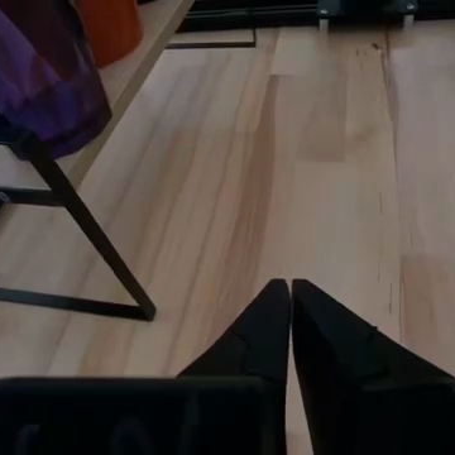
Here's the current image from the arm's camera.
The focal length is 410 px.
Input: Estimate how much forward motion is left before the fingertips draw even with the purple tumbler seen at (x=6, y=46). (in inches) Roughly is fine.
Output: Approximately 4 inches.
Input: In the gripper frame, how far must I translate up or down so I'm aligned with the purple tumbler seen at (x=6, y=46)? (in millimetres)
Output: 71 millimetres up.
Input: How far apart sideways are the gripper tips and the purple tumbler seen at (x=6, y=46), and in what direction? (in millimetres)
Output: 119 millimetres left.
